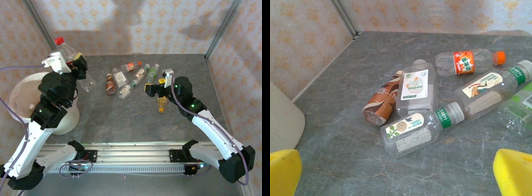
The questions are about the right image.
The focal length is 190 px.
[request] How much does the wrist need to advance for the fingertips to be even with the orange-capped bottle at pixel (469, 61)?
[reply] 0.351 m
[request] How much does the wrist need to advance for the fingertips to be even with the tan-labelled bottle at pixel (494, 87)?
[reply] 0.251 m
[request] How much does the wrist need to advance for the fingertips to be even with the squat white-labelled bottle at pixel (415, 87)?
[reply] 0.323 m
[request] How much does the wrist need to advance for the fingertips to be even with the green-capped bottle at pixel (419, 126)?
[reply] 0.221 m
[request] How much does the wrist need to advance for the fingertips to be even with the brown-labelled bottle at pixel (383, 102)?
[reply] 0.311 m
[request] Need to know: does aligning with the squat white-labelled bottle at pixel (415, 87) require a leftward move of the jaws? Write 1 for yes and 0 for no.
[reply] 0
